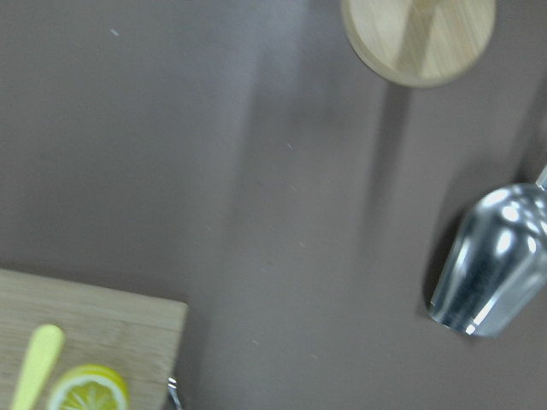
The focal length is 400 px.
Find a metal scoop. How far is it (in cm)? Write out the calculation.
Position in the image: (494, 271)
Opposite edges: (471, 334), (530, 183)
Apparent size = √((530 - 471)² + (334 - 183)²) = 162 px
Physical size ≈ 14.7 cm
Distance = focal length × physical size / apparent size = 400 × 14.7 / 162 = 36.3 cm
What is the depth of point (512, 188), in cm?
35.0
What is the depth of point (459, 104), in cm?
38.2
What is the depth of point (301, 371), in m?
0.361
